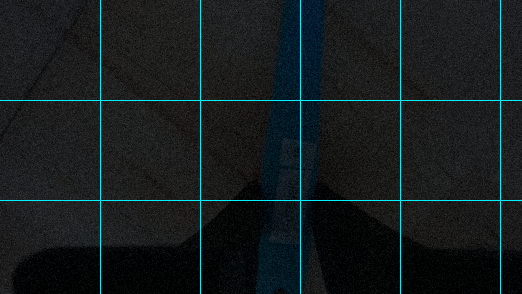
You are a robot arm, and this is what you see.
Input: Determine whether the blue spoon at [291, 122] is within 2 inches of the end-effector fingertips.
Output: Yes.
